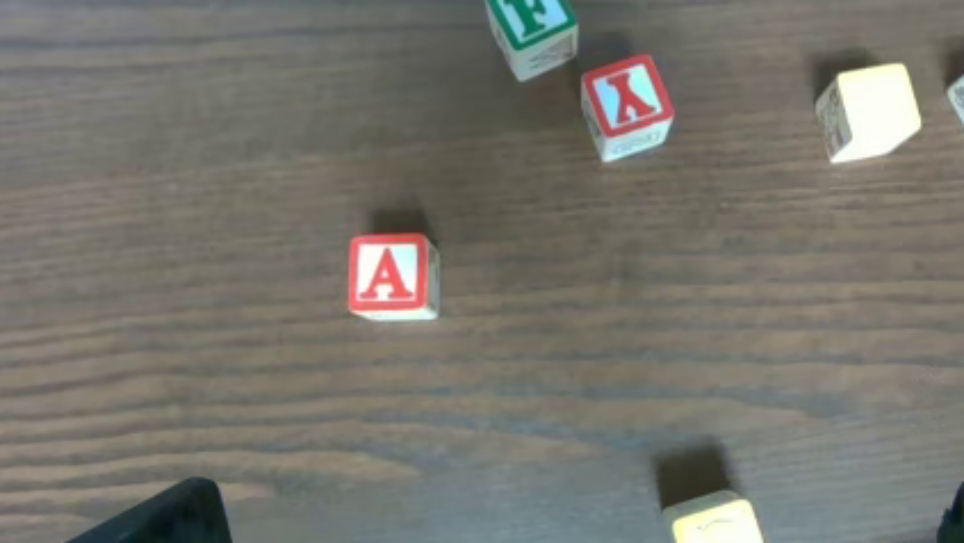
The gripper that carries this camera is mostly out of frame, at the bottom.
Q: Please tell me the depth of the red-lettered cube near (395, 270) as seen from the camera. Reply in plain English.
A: The red-lettered cube near (395, 270) sits about 0.287 m away.
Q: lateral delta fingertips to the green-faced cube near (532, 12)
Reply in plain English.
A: Maybe 0.019 m left.
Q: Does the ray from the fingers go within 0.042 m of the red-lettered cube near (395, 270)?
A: No.
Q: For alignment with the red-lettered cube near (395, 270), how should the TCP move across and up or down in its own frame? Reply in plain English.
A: In the gripper's own frame, pointing the fingers straight at the red-lettered cube near (395, 270) calls for a shift of 0.071 m left and 0.057 m down.
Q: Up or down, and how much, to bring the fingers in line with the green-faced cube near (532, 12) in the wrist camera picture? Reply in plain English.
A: Looks like 0.030 m up.
